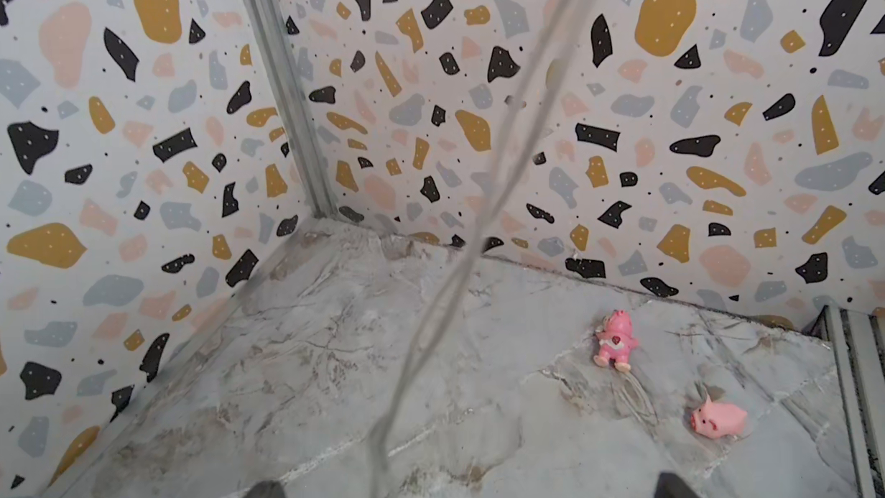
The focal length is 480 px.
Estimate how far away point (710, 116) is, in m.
0.527
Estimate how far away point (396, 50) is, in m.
0.610
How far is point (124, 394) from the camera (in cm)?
56.2
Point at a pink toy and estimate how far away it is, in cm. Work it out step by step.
Pixel: (616, 337)
Edge pixels: (612, 362), (624, 311)
Span in pixels = √((624 - 612)² + (362 - 311)²) = 52 px
Actual span ≈ 5.6 cm
Distance from the camera = focal length × actual span / span in pixels = 480 × 5.6 / 52 = 51.7 cm
